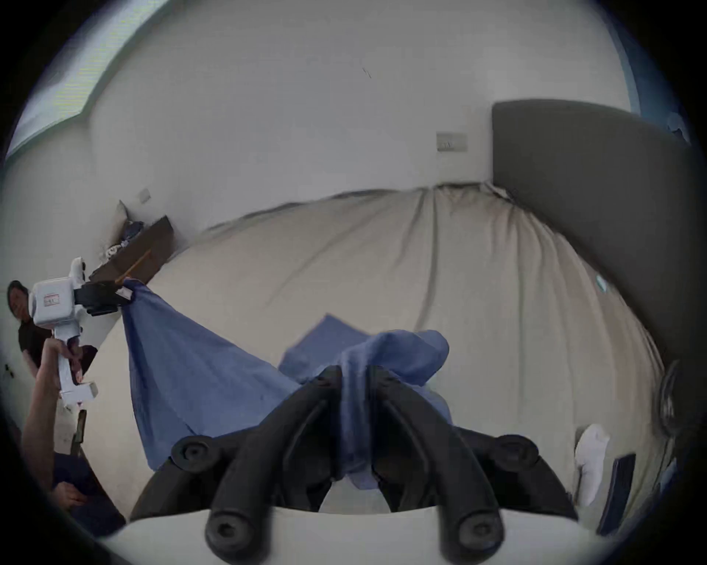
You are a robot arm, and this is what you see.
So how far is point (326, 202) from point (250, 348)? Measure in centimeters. 87.4 cm
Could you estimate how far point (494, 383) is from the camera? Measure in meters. 0.252 m
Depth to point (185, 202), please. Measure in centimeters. 111.6 cm
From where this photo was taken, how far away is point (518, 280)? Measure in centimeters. 39.7 cm
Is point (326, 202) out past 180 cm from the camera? Nope
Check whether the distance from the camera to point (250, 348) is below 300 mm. Nope
